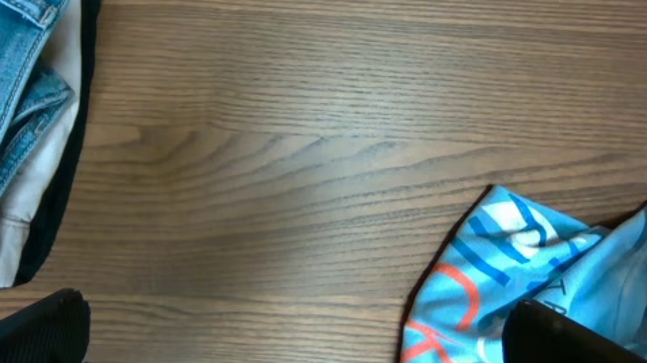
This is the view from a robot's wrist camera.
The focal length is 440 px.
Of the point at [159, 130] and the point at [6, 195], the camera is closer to the point at [6, 195].
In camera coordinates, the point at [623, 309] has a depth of 33.4 cm.
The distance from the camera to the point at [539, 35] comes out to 34.4 cm.
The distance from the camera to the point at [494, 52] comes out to 34.0 cm.
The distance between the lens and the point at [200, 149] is 31.8 cm.
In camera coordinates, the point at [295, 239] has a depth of 33.1 cm.
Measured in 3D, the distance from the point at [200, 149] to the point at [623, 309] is 32.9 cm.
